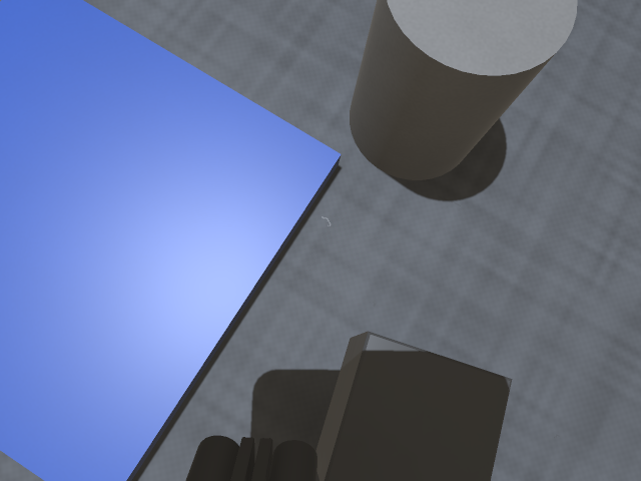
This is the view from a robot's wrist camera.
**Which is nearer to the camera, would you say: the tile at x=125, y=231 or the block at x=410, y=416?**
the block

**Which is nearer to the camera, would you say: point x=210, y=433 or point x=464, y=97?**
point x=464, y=97

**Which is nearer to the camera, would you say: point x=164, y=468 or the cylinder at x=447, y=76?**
the cylinder at x=447, y=76

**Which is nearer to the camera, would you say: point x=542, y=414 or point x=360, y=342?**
point x=360, y=342

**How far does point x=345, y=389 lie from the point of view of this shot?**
about 109 mm

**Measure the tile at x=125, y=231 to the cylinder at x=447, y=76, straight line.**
about 87 mm

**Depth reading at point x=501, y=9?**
about 95 mm

